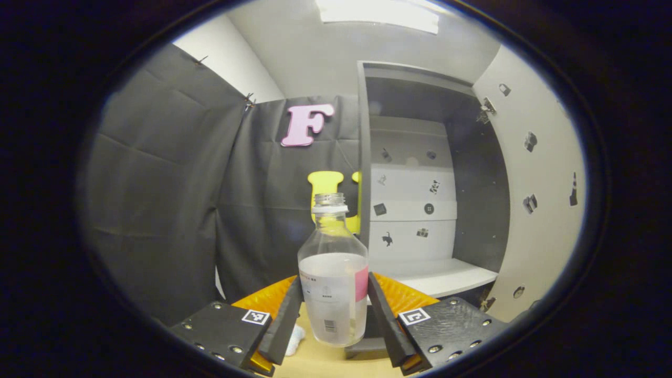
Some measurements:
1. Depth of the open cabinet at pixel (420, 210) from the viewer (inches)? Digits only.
21
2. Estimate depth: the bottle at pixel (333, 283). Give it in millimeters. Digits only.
102
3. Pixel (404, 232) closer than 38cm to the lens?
No
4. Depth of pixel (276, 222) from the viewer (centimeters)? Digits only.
76
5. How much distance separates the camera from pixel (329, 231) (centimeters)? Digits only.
12
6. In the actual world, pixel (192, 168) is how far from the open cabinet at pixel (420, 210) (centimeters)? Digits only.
104
